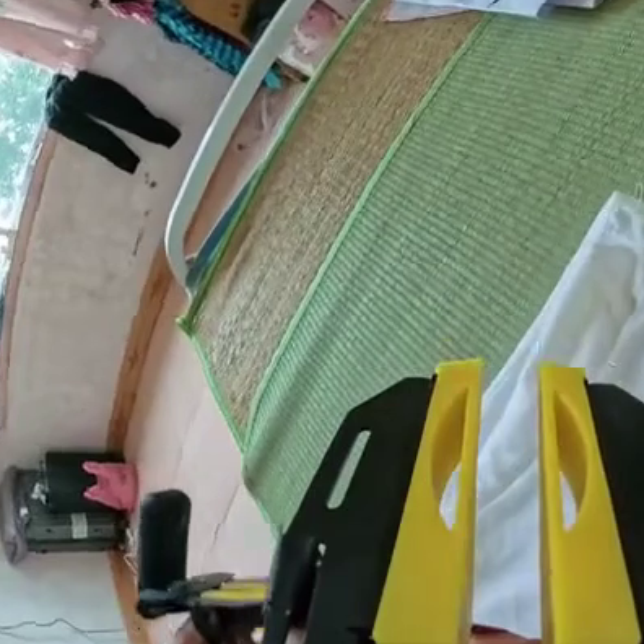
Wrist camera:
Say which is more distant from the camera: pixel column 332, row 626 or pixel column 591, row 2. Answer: Pixel column 591, row 2.
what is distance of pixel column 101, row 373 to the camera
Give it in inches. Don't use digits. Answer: One hundred twenty-eight inches.
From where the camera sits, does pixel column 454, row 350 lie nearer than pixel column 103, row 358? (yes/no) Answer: Yes.
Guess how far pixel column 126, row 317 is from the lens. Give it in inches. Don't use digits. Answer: One hundred twenty-three inches.
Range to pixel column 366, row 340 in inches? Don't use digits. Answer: Eighteen inches.
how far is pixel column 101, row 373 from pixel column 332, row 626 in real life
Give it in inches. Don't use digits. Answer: One hundred forty-one inches.
